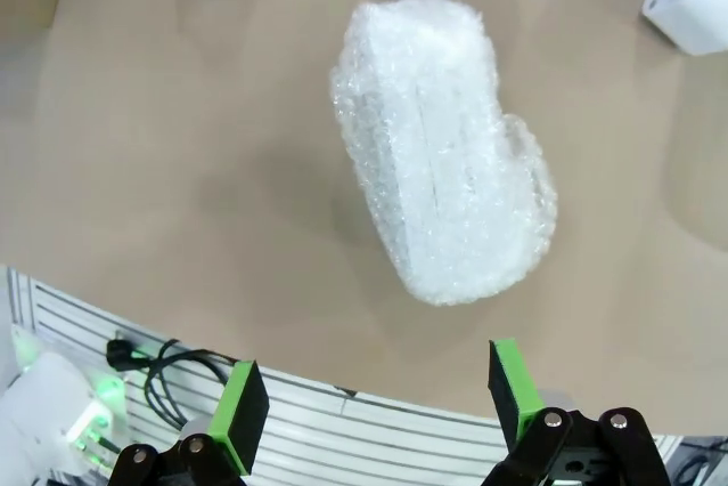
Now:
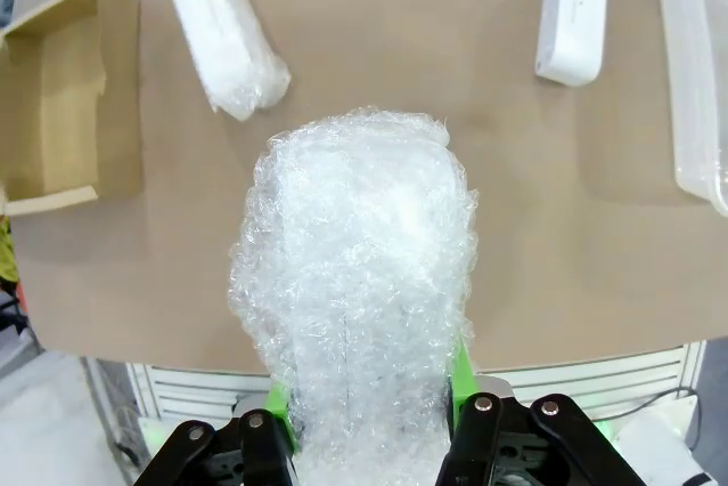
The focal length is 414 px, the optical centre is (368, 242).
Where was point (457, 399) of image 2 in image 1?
on the gripper
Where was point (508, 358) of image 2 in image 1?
[480, 402]
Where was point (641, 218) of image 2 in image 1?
[709, 266]
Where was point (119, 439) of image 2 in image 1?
hidden
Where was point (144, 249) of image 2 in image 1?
[29, 108]
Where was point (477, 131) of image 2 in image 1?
[546, 59]
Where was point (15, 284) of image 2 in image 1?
out of view
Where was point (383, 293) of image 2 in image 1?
moved
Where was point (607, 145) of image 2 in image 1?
[703, 152]
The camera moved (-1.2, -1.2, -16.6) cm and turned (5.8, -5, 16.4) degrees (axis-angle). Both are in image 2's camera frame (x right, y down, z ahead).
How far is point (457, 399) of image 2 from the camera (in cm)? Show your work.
Match in image 1: it moves with the camera, so can't triangulate
Estimated depth ≈ 10.9 cm
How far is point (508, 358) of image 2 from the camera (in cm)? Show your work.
Match in image 1: (480, 402)
Lens distortion: too large to triangulate
Estimated depth ≈ 44.5 cm
